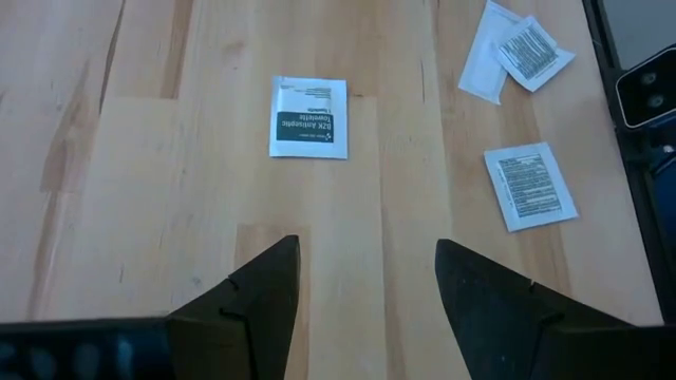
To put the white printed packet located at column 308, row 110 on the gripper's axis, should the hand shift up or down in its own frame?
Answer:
up
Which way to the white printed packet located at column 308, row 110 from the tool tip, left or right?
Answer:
left
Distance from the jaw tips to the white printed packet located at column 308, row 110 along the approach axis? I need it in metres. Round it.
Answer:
0.13
